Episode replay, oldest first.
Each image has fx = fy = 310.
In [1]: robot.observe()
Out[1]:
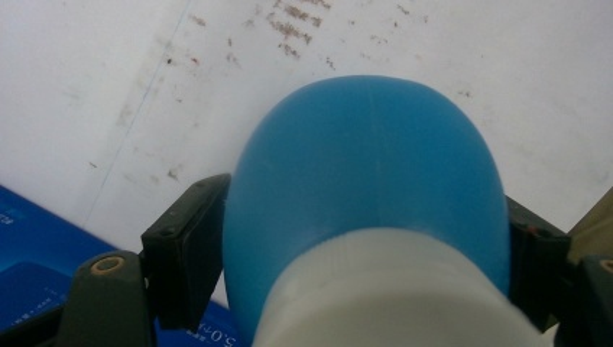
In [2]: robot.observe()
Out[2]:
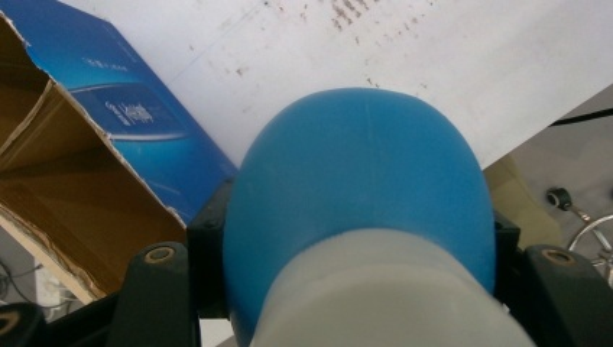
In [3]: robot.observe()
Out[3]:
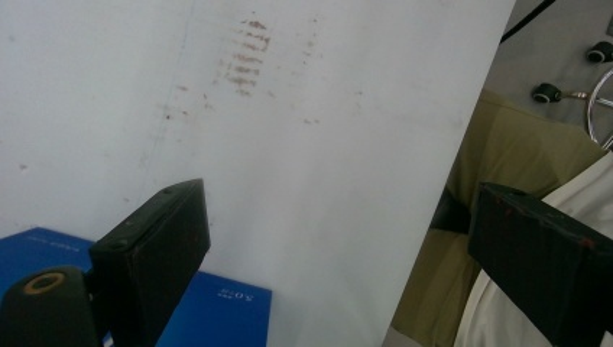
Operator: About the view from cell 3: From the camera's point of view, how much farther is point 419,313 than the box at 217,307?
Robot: Approx. 22.0 cm.
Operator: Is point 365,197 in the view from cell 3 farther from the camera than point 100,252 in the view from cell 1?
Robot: Yep.
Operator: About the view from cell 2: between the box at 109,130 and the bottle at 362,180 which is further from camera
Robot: The box.
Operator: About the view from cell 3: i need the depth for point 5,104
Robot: Approx. 29.5 cm.
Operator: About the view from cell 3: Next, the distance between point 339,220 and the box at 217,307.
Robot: Approx. 14.5 cm.
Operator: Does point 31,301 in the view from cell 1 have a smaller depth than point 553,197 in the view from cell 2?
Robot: Yep.
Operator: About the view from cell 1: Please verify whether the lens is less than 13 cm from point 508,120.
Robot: Nope.
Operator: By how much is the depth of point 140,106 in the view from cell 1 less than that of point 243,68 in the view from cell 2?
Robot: 13.7 cm.
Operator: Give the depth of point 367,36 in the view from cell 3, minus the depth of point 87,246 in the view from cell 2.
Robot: 6.2 cm.
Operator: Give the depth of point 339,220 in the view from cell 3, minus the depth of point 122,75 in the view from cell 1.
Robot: 12.8 cm.
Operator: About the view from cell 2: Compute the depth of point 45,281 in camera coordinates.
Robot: Approx. 122.2 cm.
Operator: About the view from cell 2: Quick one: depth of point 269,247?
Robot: Approx. 6.9 cm.
